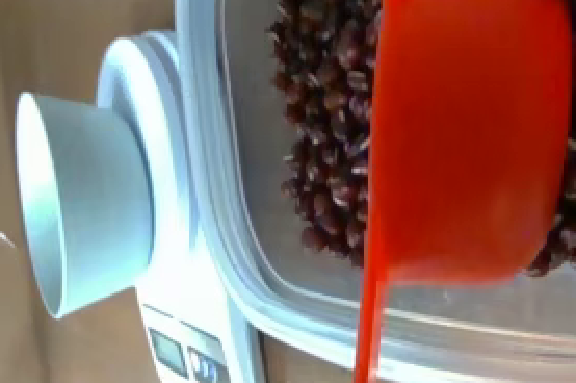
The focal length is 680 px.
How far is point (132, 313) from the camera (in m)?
0.57
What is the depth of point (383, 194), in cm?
10.1
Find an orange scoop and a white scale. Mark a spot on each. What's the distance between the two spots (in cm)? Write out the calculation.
Orange scoop: at (470, 90), depth ≈ 10.1 cm
White scale: at (202, 338), depth ≈ 36.5 cm
Gap in the image plane ≈ 14.0 cm
Depth gap = 36.5 - 10.1 = 26.4 cm
Total distance = √(gap in the image plane² + depth gap²) = √(14.0² + 26.4²) = 29.9 cm
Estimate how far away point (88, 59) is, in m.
0.59
